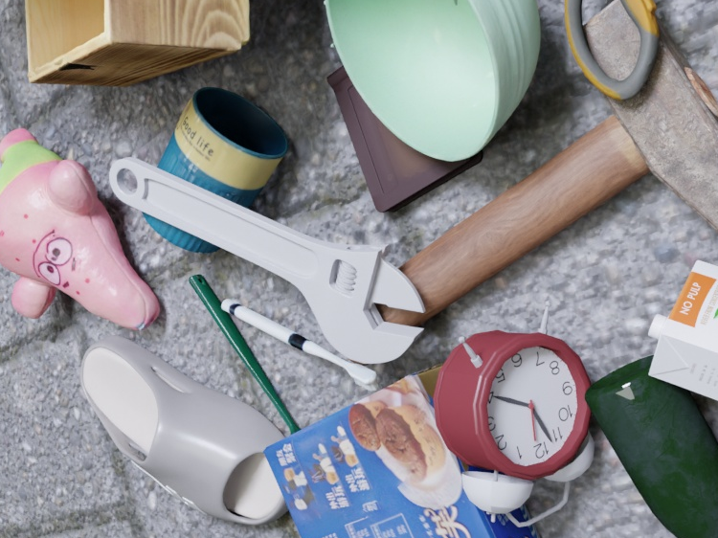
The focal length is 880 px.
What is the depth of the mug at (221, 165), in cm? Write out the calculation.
Edges: (253, 103), (165, 239)
True size ≈ 13.1 cm
Apparent size = √((253 − 165)² + (239 − 103)²) = 162 px
Depth = focal length × true size / apparent size = 880 × 13.1 / 162 = 71.2 cm
